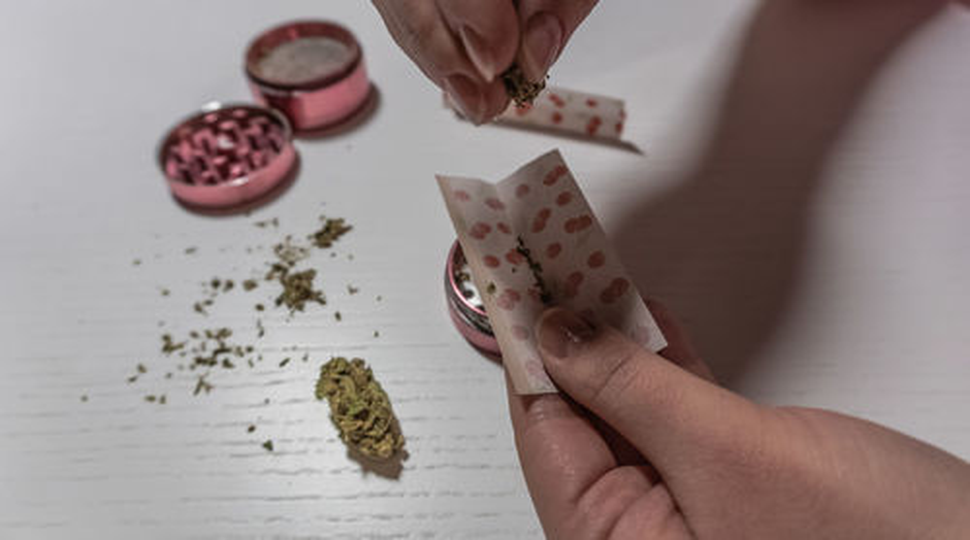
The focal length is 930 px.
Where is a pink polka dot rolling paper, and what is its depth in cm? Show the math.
Position in the image: (542, 261)
Edges: (476, 179), (654, 350)
Span in pixels = √((654 - 476)² + (350 - 179)²) = 247 px
Actual span ≈ 6.3 cm
Distance = focal length × actual span / span in pixels = 930 × 6.3 / 247 = 23.7 cm
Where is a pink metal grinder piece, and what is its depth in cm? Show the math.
Position in the image: (227, 154)
Edges: (163, 169), (290, 140)
Span in pixels = √((290 - 163)² + (169 - 140)²) = 130 px
Actual span ≈ 4.3 cm
Distance = focal length × actual span / span in pixels = 930 × 4.3 / 130 = 30.8 cm
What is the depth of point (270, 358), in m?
0.27
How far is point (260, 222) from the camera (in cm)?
30.2
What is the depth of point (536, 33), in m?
0.21
